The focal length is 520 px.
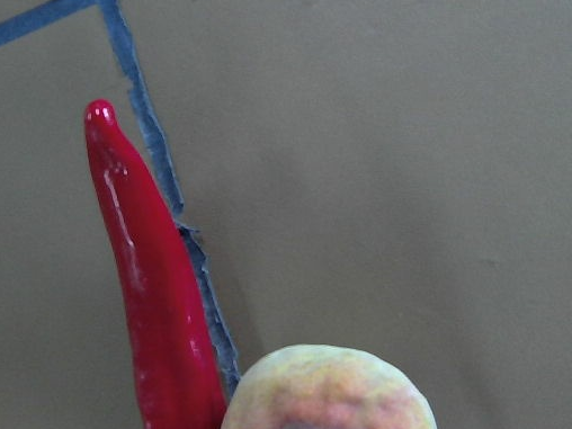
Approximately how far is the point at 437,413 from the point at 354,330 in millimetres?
43

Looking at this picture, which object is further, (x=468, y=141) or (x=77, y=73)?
(x=77, y=73)

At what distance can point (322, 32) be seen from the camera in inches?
8.38

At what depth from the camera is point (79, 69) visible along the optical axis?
22.4cm

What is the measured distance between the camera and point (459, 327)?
0.20 m

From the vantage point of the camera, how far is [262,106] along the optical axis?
0.21 meters

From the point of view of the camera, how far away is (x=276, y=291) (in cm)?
20.9

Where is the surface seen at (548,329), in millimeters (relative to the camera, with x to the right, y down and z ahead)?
(99, 43, 197)

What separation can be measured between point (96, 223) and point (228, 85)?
0.08m

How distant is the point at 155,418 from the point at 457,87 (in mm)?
170

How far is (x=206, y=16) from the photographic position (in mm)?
219

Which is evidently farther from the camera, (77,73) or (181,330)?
(77,73)

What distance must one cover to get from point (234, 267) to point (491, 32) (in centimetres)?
13.9

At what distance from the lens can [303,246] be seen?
209 millimetres

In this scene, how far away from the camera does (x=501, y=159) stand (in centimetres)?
20.2

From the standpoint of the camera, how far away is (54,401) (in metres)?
0.22

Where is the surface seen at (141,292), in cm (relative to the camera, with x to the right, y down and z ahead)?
(-5.3, 2.9, 19.3)

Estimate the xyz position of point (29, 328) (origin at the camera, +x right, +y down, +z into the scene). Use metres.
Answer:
(-0.108, 0.048, 0.220)

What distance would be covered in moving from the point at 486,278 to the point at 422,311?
27mm
